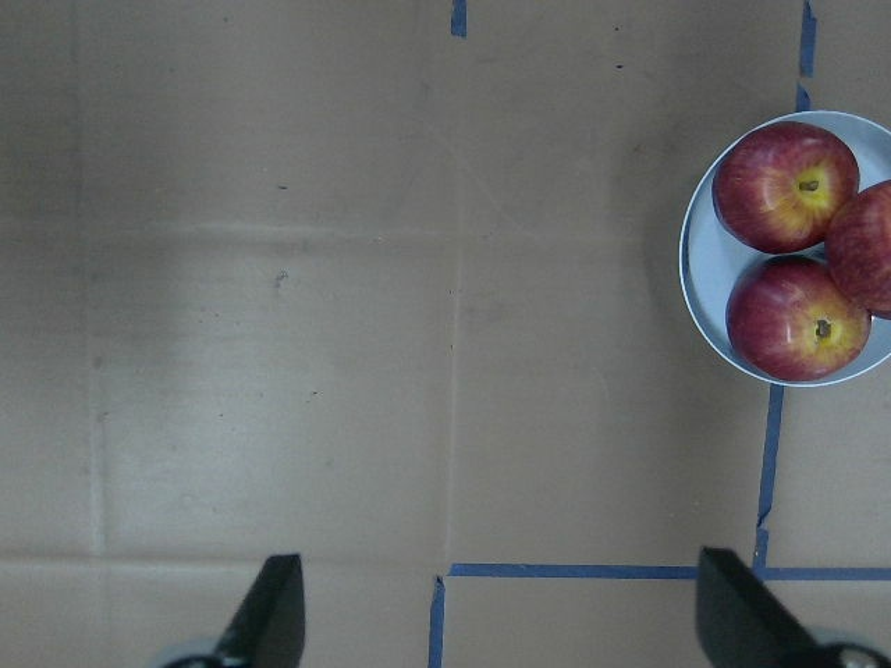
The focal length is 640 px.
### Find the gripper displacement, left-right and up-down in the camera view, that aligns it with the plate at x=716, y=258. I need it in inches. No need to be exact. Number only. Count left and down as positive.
[-7, -3]

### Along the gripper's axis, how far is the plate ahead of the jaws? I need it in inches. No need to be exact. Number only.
11

